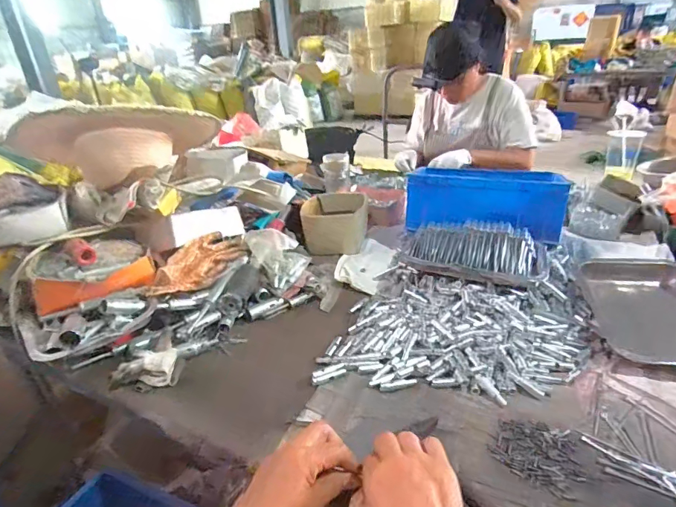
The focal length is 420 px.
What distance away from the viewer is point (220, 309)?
0.718 metres

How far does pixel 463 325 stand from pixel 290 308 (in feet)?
1.005

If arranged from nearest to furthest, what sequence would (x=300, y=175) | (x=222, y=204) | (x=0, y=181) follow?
(x=0, y=181), (x=222, y=204), (x=300, y=175)

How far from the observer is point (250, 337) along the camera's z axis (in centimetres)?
71.2

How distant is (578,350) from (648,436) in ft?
0.482

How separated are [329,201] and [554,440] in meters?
0.718

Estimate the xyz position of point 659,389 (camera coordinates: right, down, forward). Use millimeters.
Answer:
(419, 177, 548)

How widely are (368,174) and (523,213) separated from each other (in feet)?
2.546

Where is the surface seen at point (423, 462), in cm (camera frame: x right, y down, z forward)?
(7.6, 18.6, 37.5)

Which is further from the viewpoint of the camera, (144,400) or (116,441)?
(116,441)

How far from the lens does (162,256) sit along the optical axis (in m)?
0.855

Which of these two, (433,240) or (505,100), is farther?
(505,100)

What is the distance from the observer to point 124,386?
1.967 ft

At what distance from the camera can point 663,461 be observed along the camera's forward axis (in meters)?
0.460

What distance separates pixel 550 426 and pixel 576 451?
0.039 meters

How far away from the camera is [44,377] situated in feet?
2.677

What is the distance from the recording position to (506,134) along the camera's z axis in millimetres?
1484

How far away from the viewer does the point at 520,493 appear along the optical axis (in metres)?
0.432

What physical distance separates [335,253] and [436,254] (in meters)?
0.265

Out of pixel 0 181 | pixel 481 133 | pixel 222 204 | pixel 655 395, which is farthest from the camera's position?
pixel 481 133

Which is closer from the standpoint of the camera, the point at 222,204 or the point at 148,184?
the point at 148,184

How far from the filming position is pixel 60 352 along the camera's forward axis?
602 millimetres

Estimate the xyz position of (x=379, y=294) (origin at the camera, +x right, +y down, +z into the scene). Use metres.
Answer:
(0.079, 0.076, 0.799)
